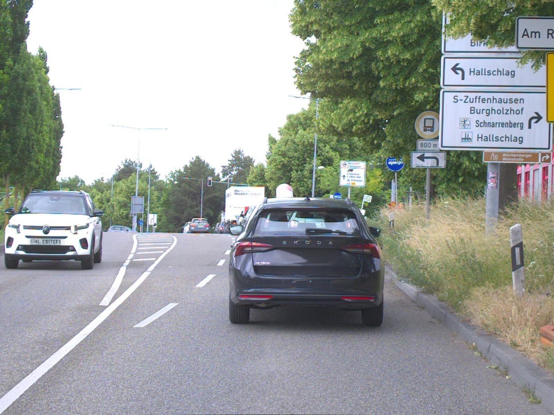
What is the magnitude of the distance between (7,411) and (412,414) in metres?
2.82

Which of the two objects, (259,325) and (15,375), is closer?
(15,375)

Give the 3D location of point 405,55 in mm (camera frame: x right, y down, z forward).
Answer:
(2562, -3014, 23730)

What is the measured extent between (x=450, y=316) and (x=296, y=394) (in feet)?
18.3

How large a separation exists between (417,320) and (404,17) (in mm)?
10702

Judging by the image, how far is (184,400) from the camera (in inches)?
342

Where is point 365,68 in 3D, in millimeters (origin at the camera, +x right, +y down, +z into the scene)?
(1804, -2819, 24295)

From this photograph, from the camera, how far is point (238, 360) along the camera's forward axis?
1079 cm

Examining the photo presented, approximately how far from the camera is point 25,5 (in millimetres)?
42510

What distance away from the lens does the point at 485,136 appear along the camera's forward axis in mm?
21461

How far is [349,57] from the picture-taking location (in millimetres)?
24079

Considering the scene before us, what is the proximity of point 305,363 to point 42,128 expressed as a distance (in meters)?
38.0

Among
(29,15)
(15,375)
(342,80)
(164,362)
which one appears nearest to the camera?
(15,375)

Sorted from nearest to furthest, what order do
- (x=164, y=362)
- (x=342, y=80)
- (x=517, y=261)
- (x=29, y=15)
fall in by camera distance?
1. (x=164, y=362)
2. (x=517, y=261)
3. (x=342, y=80)
4. (x=29, y=15)

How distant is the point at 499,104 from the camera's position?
70.3ft

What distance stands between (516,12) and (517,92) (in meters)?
8.55

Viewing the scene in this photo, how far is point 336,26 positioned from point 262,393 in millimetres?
17438

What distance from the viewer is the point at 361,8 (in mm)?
28000

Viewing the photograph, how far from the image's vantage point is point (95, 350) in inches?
445

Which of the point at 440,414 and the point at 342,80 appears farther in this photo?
the point at 342,80

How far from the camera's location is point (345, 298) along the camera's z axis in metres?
12.3

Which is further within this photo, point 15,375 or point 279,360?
point 279,360

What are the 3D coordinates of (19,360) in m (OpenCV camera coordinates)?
(-2.30, 1.36, 10.59)
